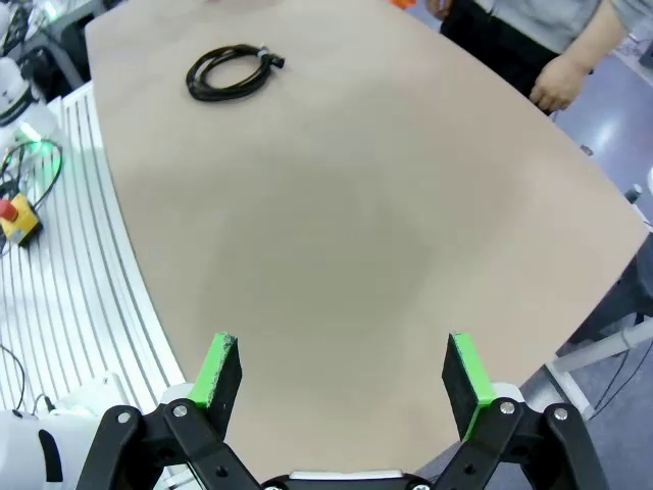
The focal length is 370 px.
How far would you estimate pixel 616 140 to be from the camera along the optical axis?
1614 millimetres

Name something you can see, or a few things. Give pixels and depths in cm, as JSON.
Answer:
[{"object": "coil", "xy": [230, 71], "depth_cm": 53.6}]

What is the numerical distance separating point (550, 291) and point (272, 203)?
1.088 feet

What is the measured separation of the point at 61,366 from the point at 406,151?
632 mm

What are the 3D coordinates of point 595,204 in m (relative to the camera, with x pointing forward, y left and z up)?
(0.404, -0.362, 0.065)

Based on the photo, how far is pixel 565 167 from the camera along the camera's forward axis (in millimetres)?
430

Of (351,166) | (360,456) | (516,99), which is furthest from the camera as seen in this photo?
(516,99)

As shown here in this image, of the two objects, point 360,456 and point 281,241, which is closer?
point 360,456

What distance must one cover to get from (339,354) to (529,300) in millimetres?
211

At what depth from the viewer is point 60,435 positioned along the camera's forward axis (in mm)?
301

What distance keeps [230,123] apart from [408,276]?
319 mm

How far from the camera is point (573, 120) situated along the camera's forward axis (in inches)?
66.09

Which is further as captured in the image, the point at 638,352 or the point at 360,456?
the point at 638,352

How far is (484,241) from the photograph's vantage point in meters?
0.387

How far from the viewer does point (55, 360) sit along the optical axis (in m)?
0.487

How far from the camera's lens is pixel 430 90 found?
496 mm

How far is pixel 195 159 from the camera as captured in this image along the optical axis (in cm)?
45.6

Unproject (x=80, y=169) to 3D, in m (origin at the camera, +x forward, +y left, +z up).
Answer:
(0.664, 0.541, 0.181)
